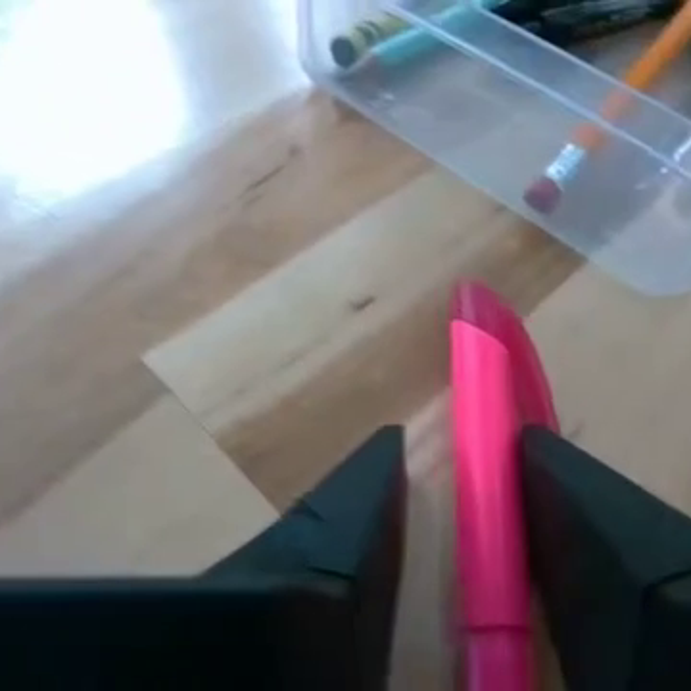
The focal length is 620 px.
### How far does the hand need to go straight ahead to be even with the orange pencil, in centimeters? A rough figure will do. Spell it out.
Five centimetres

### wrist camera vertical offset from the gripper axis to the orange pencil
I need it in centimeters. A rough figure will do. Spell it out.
Four centimetres up

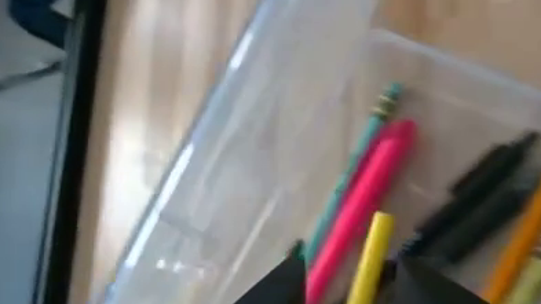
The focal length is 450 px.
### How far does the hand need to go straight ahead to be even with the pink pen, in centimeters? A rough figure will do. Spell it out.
Eleven centimetres

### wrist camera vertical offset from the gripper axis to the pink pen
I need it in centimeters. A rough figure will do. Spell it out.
One centimetre up

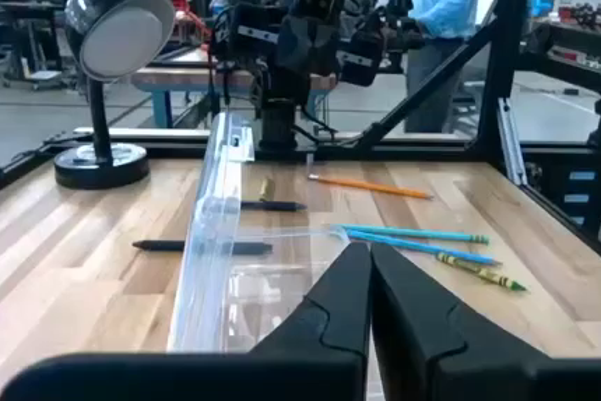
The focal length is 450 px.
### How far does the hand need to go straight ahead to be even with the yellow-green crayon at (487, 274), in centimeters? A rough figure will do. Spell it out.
Twenty-nine centimetres

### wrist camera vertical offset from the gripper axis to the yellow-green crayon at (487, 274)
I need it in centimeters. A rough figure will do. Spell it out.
Eighteen centimetres down

